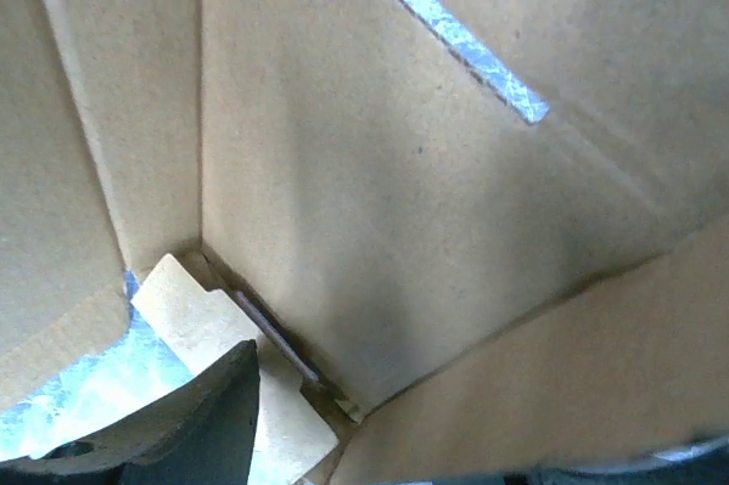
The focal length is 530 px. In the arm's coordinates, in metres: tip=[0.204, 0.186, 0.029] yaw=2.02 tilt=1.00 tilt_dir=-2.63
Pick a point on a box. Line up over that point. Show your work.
Box: pixel (172, 148)
Where the gripper would land: (337, 352)
Error right in the image: about -0.033 m
Error up in the image: about 0.046 m
Image right, in the arm's axes = (cos(yaw), sin(yaw)) = (cos(2.02), sin(2.02)) = (-0.434, 0.901)
Image up, in the arm's axes = (-sin(yaw), cos(yaw)) = (-0.901, -0.434)
Move = error right * image right + error up * image up = -0.033 * (-0.434, 0.901) + 0.046 * (-0.901, -0.434) = (-0.027, -0.050) m
New position = tip + move = (0.204, 0.186) + (-0.027, -0.050) = (0.177, 0.136) m
Distance to move = sqrt((-0.027)^2 + (-0.050)^2) = 0.057 m
Lined up before the move (within 0.02 m)? 0.057 >= 0.02, so no
